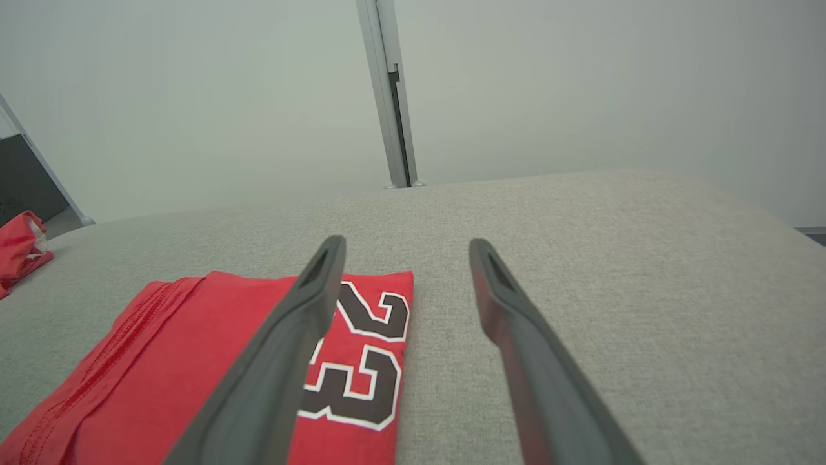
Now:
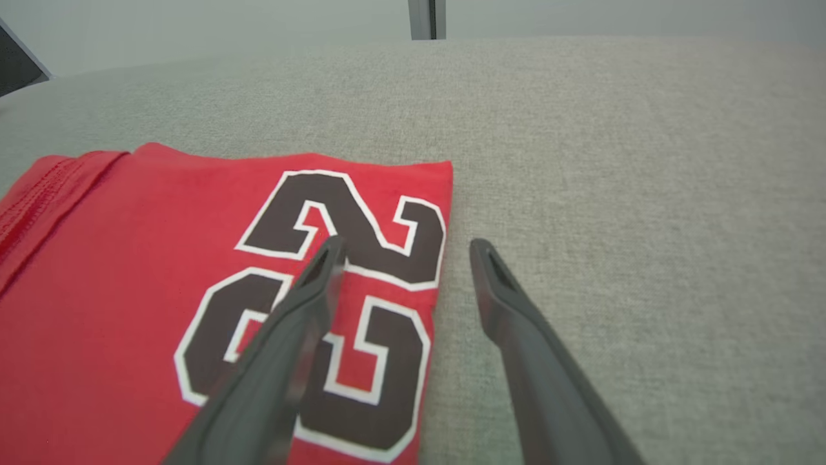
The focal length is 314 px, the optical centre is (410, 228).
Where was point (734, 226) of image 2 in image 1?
[584, 294]
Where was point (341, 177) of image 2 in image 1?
[347, 283]
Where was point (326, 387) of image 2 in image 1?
[344, 394]
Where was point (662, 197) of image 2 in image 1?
[541, 281]
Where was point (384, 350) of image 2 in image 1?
[375, 372]
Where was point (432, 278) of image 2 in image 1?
[401, 335]
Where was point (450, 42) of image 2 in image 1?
[415, 190]
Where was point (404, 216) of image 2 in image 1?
[384, 302]
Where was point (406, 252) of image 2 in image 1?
[386, 321]
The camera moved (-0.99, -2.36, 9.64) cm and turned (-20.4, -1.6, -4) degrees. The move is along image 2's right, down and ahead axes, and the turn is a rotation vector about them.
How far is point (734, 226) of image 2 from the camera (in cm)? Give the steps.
Match in image 1: (584, 294)
Lens distortion: too large to triangulate
Depth by eye ≈ 13.3 cm
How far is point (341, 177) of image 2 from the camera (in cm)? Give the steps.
Match in image 1: (347, 283)
Lens distortion: small
Corrected for the turn = (347, 283) rotated by (20.4, 1.6, 4) degrees = (356, 166)
Shift in x = 356 - 341 = 15 px
Pixels from centre = 356 - 410 = -54 px
Depth = (focal length × move right - pixels from centre × move ahead) / shift = (314 × (-0.99) - (-54) × 9.64) / 15 = (-310.86 - (-520.56)) / 15 = 209.7 / 15 = 14.0 cm
